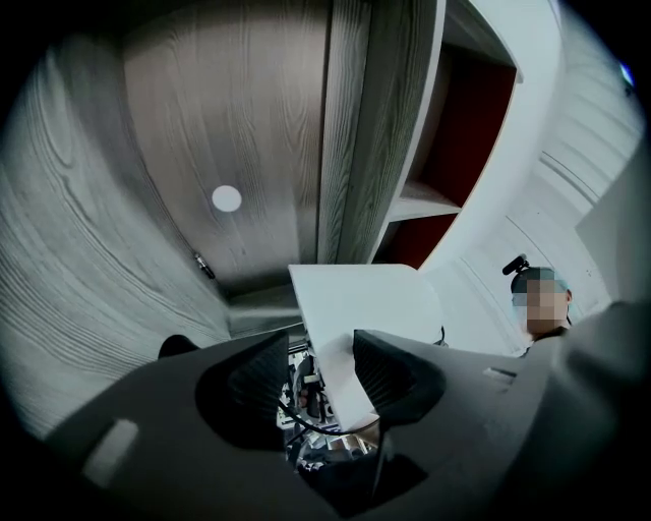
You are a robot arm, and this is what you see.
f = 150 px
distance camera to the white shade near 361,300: 0.120 m
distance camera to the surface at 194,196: 0.201 m
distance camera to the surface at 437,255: 0.809 m
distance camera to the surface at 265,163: 0.209 m
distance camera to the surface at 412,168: 0.301 m
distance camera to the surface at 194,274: 0.263 m
